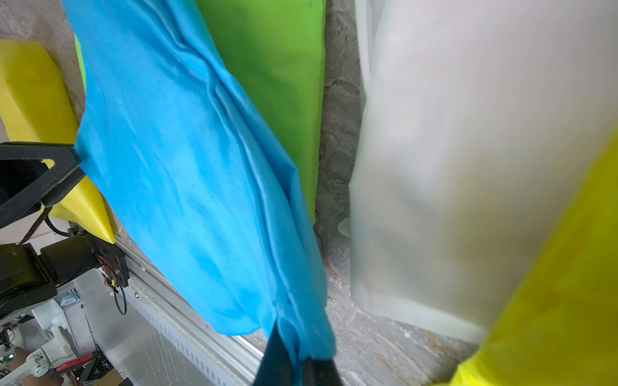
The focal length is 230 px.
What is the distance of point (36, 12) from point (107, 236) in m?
0.279

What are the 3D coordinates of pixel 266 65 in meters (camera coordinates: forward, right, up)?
(0.114, -0.021, 0.060)

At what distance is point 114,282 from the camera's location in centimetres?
39.6

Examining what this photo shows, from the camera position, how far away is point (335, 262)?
6.11 inches

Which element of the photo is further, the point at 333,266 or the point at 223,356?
the point at 223,356

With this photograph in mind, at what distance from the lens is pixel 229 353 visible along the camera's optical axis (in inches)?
10.90

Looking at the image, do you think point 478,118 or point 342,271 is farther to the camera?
point 342,271

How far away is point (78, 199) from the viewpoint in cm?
32.2

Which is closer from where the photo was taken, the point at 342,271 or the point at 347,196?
the point at 347,196

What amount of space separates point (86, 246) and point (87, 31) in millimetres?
393

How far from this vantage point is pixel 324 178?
5.44 inches

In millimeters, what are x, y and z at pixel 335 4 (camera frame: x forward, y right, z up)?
(104, 12, 81)

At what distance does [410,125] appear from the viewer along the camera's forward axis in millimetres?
82

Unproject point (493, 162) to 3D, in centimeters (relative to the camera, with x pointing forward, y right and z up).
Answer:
(7.7, 6.0, 0.9)

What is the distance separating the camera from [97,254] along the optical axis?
1.246 feet

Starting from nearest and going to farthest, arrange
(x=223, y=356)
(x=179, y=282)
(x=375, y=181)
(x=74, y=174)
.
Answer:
1. (x=375, y=181)
2. (x=179, y=282)
3. (x=74, y=174)
4. (x=223, y=356)

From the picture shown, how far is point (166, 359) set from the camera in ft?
1.347

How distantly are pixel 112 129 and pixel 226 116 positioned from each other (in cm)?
13.6

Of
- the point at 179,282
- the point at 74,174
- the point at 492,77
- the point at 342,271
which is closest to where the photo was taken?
the point at 492,77

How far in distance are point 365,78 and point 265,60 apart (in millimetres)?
55

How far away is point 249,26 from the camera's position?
0.358ft

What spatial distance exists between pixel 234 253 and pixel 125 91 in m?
0.103

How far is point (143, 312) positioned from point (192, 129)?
437 mm
